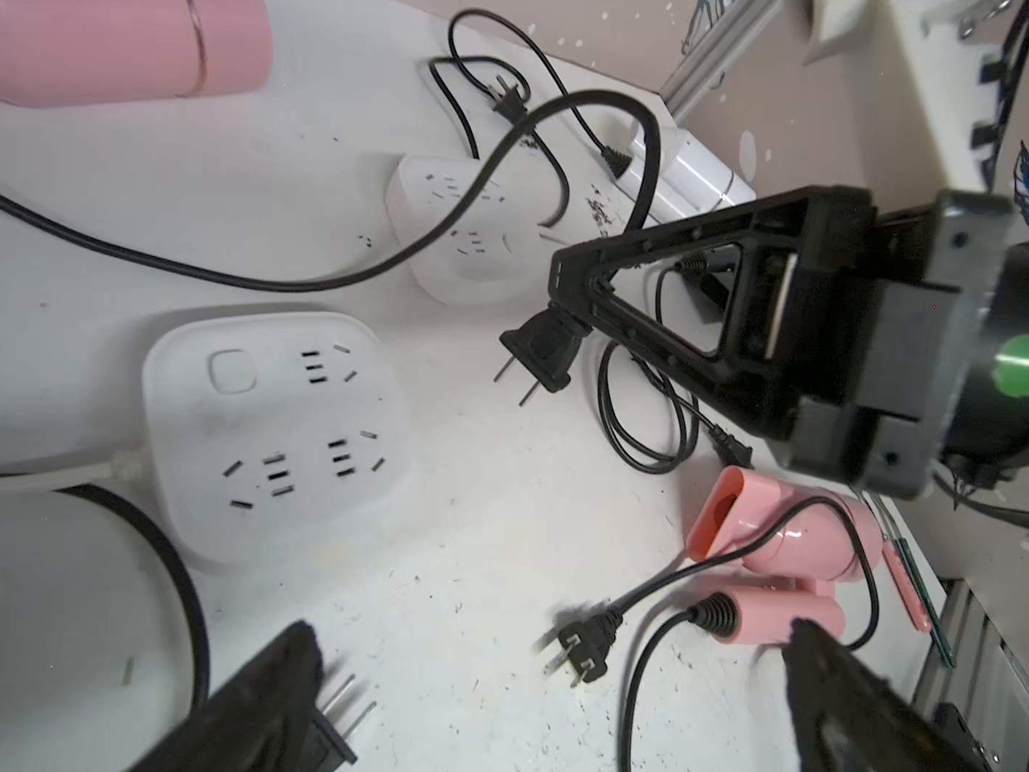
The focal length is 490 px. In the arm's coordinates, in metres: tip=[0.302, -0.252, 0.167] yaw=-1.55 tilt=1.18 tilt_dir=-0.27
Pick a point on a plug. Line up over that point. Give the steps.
Plug: at (538, 354)
Spot straight below the gripper: (332, 695)
Error right in the picture ≈ 0.015 m
Error up in the picture ≈ 0.089 m
Picture right, in the arm's axes = (cos(yaw), sin(yaw)) = (cos(-1.55), sin(-1.55)) = (0.021, -1.000)
Picture up, in the arm's axes = (-sin(yaw), cos(yaw)) = (1.000, 0.021)
Move = error right × picture right + error up × picture up = 0.015 × (0.021, -1.000) + 0.089 × (1.000, 0.021) = (0.089, -0.013) m
Goal = tip + move = (0.302, -0.252) + (0.089, -0.013) = (0.391, -0.265) m
Length of the move = √(0.089² + (-0.013)²) = 0.090 m
Lined up to begin with (within 0.02 m)? 0.090 ≥ 0.02, so no
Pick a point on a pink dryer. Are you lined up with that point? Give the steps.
Pink dryer: at (80, 14)
Spot straight below the gripper: (332, 695)
Error right in the picture ≈ -0.173 m
Error up in the picture ≈ 0.220 m
Picture right, in the arm's axes = (cos(yaw), sin(yaw)) = (cos(-1.55), sin(-1.55)) = (0.021, -1.000)
Picture up, in the arm's axes = (-sin(yaw), cos(yaw)) = (1.000, 0.021)
Move = error right × picture right + error up × picture up = -0.173 × (0.021, -1.000) + 0.220 × (1.000, 0.021) = (0.216, 0.178) m
Goal = tip + move = (0.302, -0.252) + (0.216, 0.178) = (0.518, -0.074) m
Length of the move = √(0.216² + 0.178²) = 0.280 m
Lined up (within 0.02 m)? 0.280 ≥ 0.02, so no
